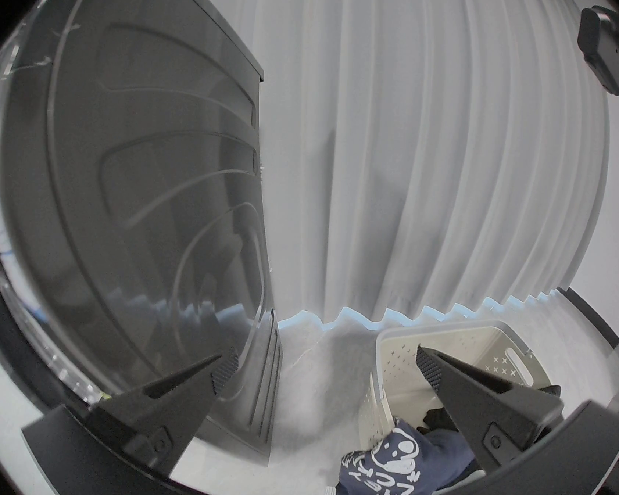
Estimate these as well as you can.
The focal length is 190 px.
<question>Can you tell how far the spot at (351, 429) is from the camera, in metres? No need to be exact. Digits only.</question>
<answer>0.41</answer>
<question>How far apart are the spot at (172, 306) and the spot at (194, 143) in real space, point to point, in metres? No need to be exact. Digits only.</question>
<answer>0.15</answer>
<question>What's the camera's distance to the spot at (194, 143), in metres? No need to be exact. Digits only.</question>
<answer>0.15</answer>
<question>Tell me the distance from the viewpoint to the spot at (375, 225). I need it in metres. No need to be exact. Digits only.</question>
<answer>0.64</answer>
